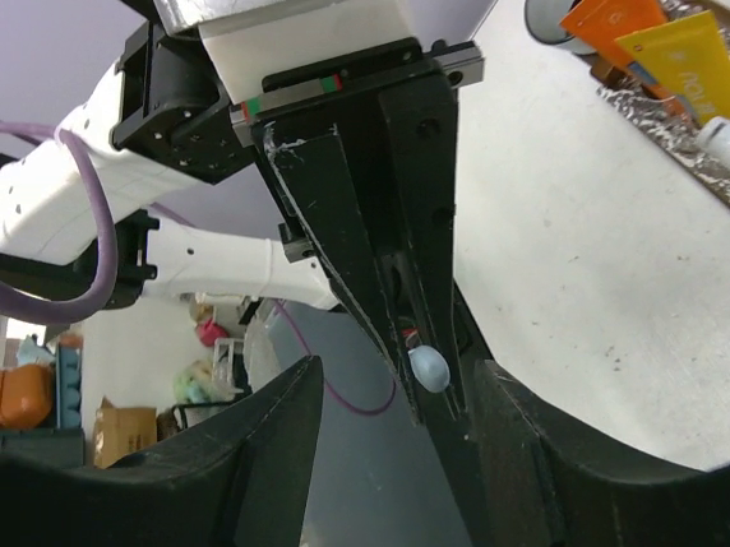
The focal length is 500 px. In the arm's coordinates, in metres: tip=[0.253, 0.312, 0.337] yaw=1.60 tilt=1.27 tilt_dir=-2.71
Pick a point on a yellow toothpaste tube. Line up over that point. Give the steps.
Yellow toothpaste tube: at (682, 54)
Where the gripper would land: (431, 369)
Gap right in the image ≈ 0.031 m
Gap up in the image ≈ 0.170 m
Image right, in the arm's axes = (cos(yaw), sin(yaw)) = (cos(1.60), sin(1.60)) = (-0.029, 1.000)
Image up, in the arm's axes = (-sin(yaw), cos(yaw)) = (-1.000, -0.029)
Move = gap right × image right + gap up × image up = 0.031 × (-0.029, 1.000) + 0.170 × (-1.000, -0.029) = (-0.171, 0.026) m
New position = tip + move = (0.253, 0.312) + (-0.171, 0.026) = (0.082, 0.338) m
Length of the move = √((-0.171)² + 0.026²) = 0.173 m
Already lined up (within 0.02 m)? 0.173 ≥ 0.02, so no
